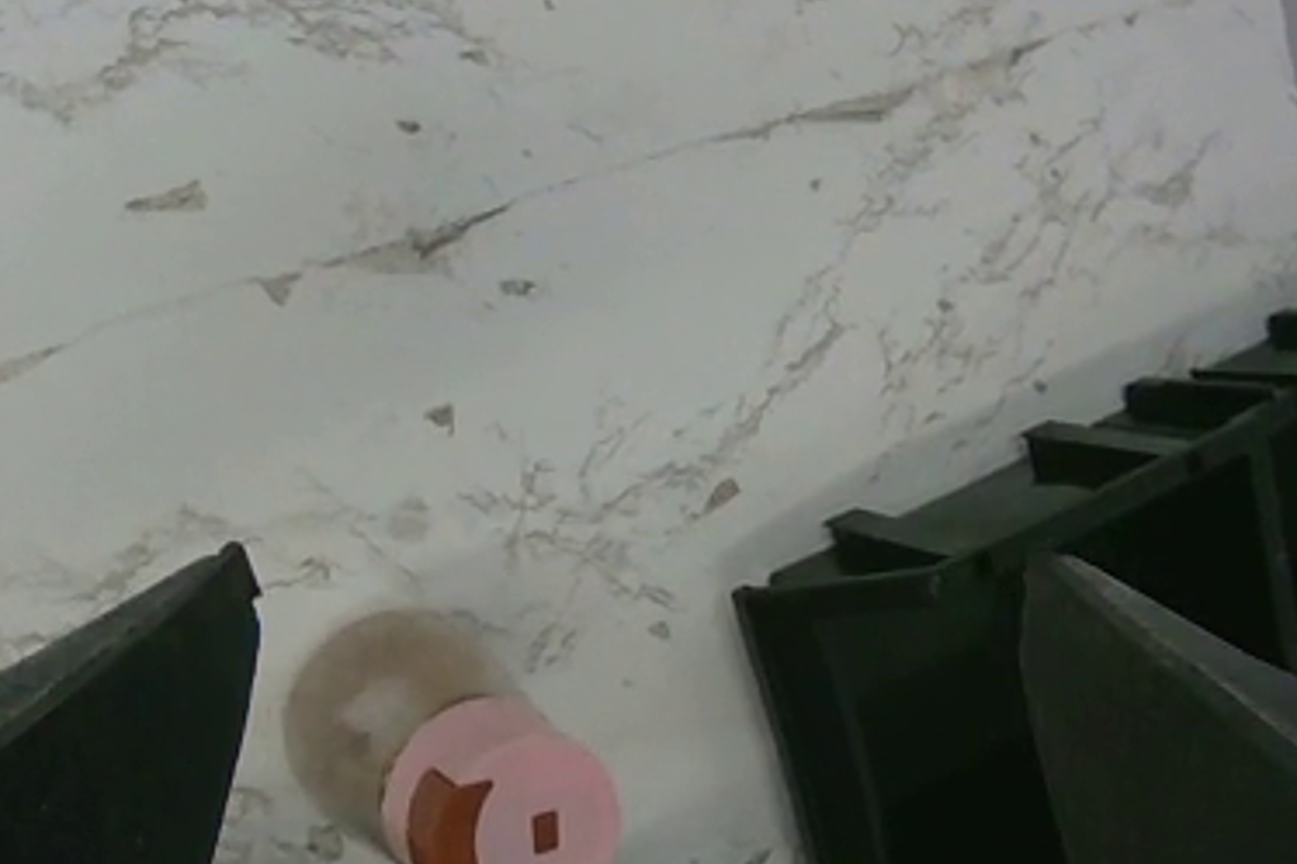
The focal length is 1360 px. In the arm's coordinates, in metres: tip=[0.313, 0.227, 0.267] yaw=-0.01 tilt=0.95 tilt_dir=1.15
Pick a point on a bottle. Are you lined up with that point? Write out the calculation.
Bottle: at (417, 747)
Going straight down, the gripper lands at: (195, 461)
Error right in the picture ≈ 0.035 m
Error up in the picture ≈ -0.065 m
Picture right, in the arm's axes = (cos(yaw), sin(yaw)) = (cos(-0.01), sin(-0.01)) = (1.000, -0.010)
Picture up, in the arm's axes = (-sin(yaw), cos(yaw)) = (0.010, 1.000)
Move = error right · picture right + error up · picture up = 0.035 · (1.000, -0.010) + (-0.065) · (0.010, 1.000) = (0.034, -0.065) m
Target = tip + move = (0.313, 0.227) + (0.034, -0.065) = (0.347, 0.162) m
Length of the move = √(0.034² + (-0.065)²) = 0.073 m
Lined up (within 0.02 m)? 0.073 ≥ 0.02, so no
